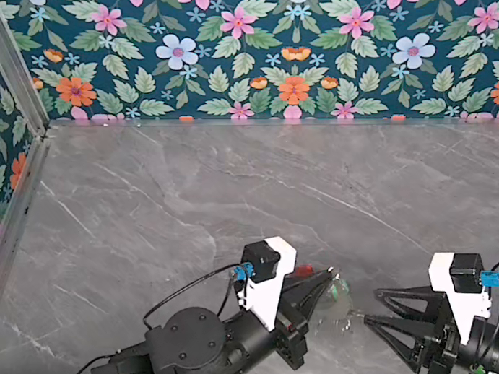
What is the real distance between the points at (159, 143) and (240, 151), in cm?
18.5
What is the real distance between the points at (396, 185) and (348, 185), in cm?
10.4
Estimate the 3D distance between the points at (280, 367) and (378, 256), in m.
0.288
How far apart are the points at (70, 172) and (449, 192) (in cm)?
81.3
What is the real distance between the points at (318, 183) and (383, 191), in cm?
13.8
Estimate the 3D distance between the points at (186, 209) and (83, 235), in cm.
20.8
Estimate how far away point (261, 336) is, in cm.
55.5
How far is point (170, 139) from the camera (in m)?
1.201
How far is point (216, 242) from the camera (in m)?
1.032
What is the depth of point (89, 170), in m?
1.157
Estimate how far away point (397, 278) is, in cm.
98.9
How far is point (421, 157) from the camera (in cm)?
116.9
